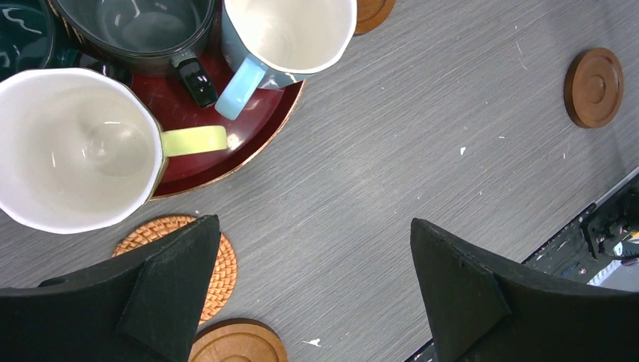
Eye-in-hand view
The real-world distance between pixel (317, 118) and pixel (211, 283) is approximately 18.9 cm.
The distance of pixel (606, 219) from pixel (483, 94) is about 30.4 cm.
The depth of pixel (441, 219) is 39.4 cm.
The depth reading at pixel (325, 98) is 32.7 cm.
